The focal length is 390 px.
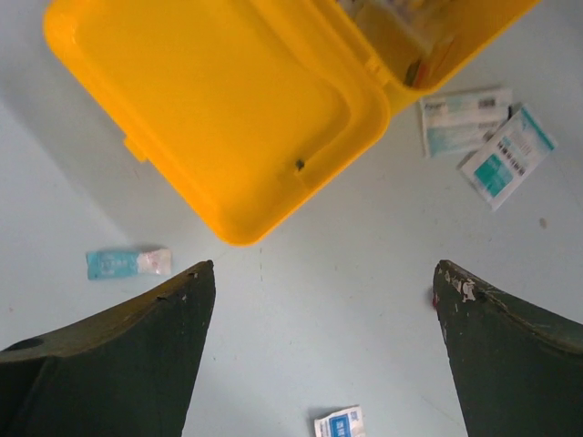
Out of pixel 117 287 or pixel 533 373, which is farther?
pixel 117 287

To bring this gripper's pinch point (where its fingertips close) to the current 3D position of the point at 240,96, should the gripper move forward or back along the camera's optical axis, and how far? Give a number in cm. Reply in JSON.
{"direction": "forward", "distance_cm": 15.1}

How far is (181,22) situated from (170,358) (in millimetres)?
266

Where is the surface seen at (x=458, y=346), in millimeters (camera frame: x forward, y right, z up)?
(115, 51, -39)

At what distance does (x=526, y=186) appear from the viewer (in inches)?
15.65

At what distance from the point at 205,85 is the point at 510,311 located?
0.891 ft

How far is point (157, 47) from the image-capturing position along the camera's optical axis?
0.30 metres

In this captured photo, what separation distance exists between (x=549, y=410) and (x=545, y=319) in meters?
0.02

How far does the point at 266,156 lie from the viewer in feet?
1.00

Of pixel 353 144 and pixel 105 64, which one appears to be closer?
pixel 353 144

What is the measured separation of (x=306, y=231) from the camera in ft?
1.26

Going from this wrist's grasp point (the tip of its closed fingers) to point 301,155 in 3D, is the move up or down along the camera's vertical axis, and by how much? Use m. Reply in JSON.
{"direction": "up", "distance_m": 0.067}

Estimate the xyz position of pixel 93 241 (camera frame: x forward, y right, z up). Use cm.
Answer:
(37.2, -17.9, -2.1)

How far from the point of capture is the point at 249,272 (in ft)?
1.25

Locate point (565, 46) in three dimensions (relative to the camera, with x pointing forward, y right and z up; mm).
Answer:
(399, 299, 188)

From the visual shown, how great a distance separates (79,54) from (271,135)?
5.93 inches

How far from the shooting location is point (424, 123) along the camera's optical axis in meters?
0.39

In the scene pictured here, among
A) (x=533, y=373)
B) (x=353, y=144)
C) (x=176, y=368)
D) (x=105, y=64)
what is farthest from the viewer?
(x=105, y=64)

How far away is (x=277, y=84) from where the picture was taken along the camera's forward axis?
0.29 meters

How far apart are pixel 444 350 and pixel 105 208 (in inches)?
14.14

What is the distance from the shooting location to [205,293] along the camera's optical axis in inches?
5.46

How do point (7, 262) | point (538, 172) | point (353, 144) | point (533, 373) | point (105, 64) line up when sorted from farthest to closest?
point (538, 172) → point (7, 262) → point (105, 64) → point (353, 144) → point (533, 373)

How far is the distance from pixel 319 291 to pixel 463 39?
0.868 feet

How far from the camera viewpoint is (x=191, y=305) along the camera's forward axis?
12.6 centimetres

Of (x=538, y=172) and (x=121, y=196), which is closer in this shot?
(x=121, y=196)

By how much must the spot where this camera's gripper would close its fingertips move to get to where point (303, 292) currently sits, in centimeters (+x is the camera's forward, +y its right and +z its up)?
(23.5, 0.1, -5.3)

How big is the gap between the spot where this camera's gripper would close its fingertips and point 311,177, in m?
0.15
